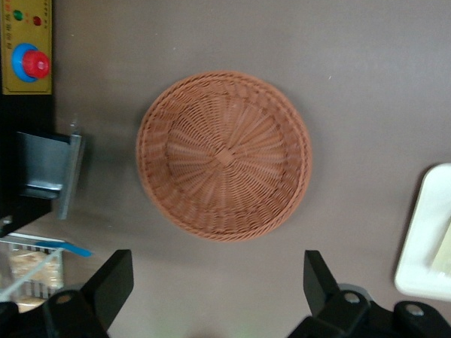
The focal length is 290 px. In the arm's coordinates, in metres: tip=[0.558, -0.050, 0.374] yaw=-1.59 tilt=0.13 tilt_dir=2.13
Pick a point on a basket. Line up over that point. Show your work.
Basket: pixel (224, 154)
Where the gripper would land: (256, 142)
Offset right in the picture ≈ -0.057 m
Offset up in the picture ≈ -0.023 m
Picture right, in the arm's axes = (cos(yaw), sin(yaw)) = (cos(-1.59), sin(-1.59)) = (-0.019, -1.000)
Picture up, in the arm's axes = (-sin(yaw), cos(yaw)) = (1.000, -0.019)
Move = offset right × picture right + offset up × picture up = -0.057 × (-0.019, -1.000) + (-0.023) × (1.000, -0.019) = (-0.022, 0.057) m
Goal = tip + move = (0.558, -0.050) + (-0.022, 0.057) = (0.536, 0.007) m
Distance to move = √((-0.022)² + 0.057²) = 0.061 m
Lined up before moving (within 0.02 m)? 0.061 ≥ 0.02, so no
